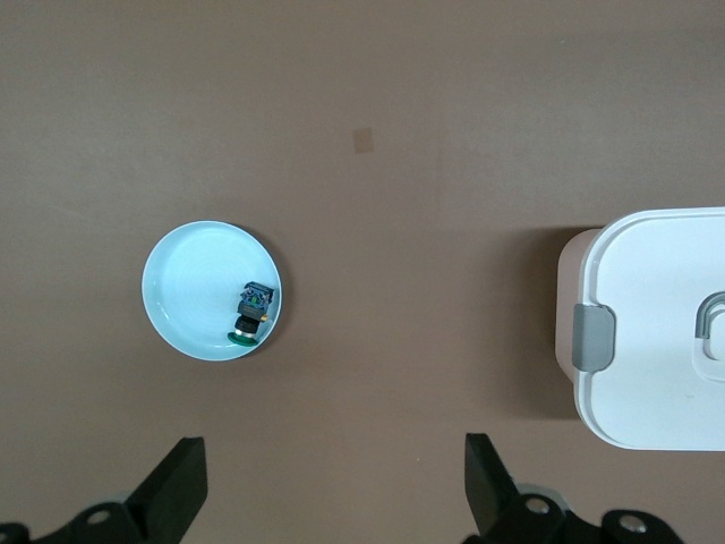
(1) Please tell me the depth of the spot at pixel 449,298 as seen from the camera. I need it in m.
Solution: The camera is 0.573 meters from the spot at pixel 449,298.
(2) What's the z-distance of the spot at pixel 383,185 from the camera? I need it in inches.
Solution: Looks like 21.9 inches.
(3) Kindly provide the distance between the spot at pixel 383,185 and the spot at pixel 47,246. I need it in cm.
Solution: That's roughly 46.3 centimeters.
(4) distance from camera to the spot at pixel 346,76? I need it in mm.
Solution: About 540 millimeters from the camera.
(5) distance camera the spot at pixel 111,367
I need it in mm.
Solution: About 612 millimeters.
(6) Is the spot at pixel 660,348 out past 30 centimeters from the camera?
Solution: yes
